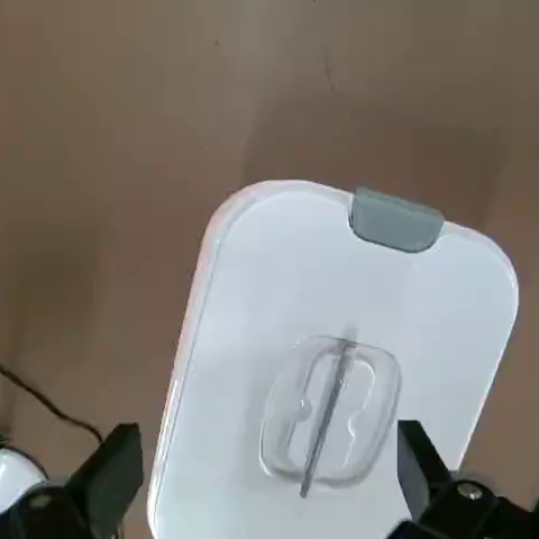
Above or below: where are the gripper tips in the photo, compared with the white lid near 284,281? below
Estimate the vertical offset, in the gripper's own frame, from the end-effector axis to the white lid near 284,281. 3.0 centimetres up
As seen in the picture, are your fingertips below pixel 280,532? no
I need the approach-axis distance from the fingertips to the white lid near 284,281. 15.5 centimetres
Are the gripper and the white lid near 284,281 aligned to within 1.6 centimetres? no
